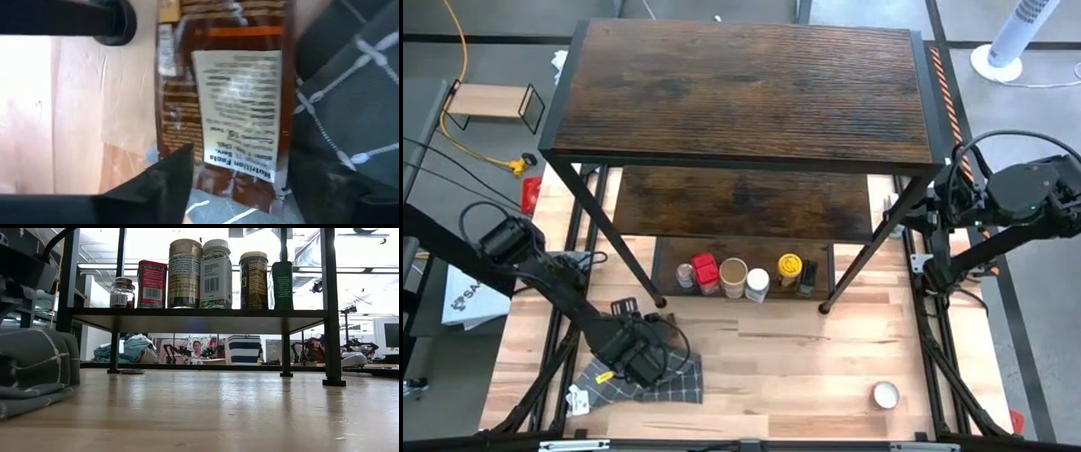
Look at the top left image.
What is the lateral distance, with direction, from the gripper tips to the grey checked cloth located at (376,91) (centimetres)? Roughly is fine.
4 centimetres right
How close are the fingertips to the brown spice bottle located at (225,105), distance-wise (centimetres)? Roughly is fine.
3 centimetres
